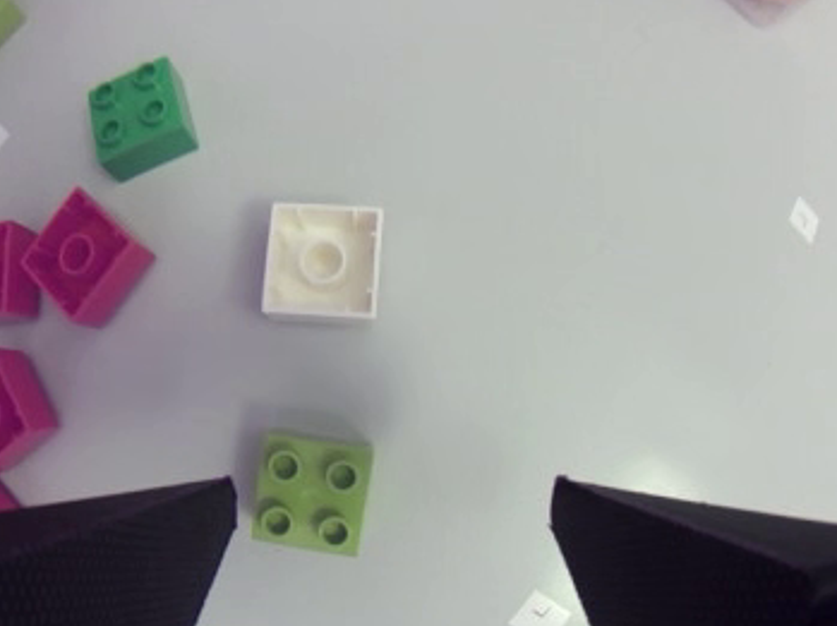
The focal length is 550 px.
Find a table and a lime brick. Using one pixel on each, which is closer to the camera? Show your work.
Table: pixel (687, 260), depth ≈ 17.9 cm
Lime brick: pixel (312, 492), depth ≈ 14.8 cm
Depths: 14.8 < 17.9
Closer: lime brick
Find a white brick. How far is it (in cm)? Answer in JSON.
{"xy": [322, 260], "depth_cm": 15.1}
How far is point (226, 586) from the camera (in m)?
0.16
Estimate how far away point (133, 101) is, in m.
0.15
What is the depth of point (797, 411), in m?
0.18
